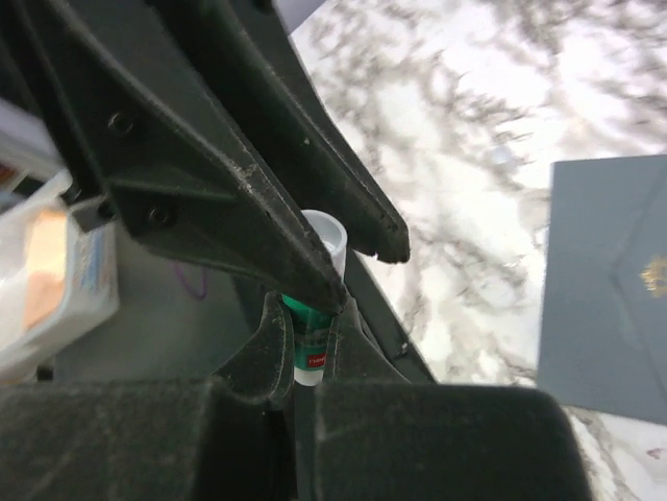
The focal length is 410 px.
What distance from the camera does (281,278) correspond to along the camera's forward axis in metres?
0.11

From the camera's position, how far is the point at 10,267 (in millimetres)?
736

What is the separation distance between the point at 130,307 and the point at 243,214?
60.8 cm

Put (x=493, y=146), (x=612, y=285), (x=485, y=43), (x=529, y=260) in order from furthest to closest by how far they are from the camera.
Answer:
1. (x=485, y=43)
2. (x=493, y=146)
3. (x=529, y=260)
4. (x=612, y=285)

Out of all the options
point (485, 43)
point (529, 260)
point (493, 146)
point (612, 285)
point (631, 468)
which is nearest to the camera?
point (631, 468)

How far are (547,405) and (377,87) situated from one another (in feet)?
1.80

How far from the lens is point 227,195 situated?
10.2 centimetres

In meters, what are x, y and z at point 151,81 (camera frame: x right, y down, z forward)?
(-0.041, -0.038, 0.090)

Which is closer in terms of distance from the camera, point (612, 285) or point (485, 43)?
point (612, 285)

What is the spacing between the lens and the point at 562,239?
1.197ft

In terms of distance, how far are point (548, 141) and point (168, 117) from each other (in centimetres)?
40.4

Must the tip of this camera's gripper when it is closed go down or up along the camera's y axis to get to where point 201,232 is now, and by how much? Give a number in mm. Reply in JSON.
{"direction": "up", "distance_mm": 26}

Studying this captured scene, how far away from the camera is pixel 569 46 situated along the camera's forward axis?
16.57 inches

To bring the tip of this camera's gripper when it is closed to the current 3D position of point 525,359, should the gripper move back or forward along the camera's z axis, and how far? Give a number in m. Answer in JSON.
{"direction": "forward", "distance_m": 0.201}

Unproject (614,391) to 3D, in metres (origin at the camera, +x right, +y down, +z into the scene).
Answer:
(0.214, 0.107, 0.312)

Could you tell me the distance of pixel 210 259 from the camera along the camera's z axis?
11.9 centimetres

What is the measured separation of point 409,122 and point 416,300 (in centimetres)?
21.7

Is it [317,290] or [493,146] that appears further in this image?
[493,146]

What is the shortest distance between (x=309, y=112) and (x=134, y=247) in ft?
2.13

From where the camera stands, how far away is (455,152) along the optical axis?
17.56 inches

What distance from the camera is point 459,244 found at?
0.41 m

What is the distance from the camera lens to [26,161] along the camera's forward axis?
2.078ft

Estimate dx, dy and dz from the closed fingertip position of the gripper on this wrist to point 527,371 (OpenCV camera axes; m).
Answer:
(0.169, 0.081, 0.197)

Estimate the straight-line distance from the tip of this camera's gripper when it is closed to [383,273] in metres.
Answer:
0.30

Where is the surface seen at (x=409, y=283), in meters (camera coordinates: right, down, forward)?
(0.075, 0.032, 0.424)

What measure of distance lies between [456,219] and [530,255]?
80 mm
